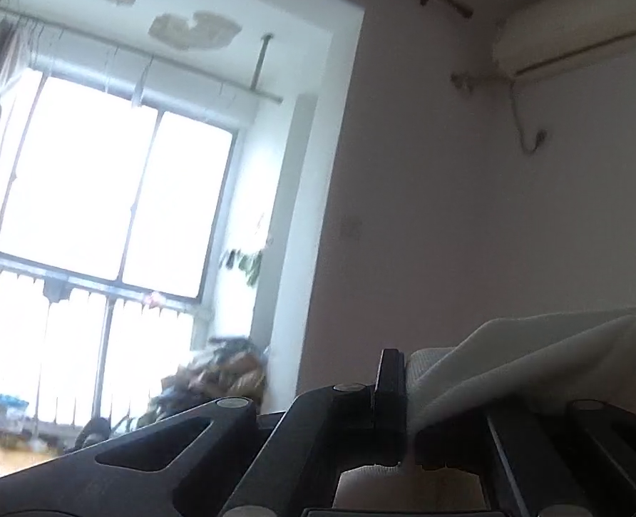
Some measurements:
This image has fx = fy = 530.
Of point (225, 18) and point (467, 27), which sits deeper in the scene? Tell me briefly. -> Point (225, 18) is the farther one.
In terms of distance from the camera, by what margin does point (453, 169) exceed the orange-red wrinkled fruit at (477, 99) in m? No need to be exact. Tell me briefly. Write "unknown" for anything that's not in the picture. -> unknown
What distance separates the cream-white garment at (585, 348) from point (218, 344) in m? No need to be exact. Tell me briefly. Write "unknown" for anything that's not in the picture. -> approx 2.2 metres
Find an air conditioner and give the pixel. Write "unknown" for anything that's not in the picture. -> (577, 30)
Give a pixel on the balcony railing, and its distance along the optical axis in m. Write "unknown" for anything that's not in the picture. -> (104, 352), 3.1 metres
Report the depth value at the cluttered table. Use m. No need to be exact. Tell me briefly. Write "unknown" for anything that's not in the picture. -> unknown
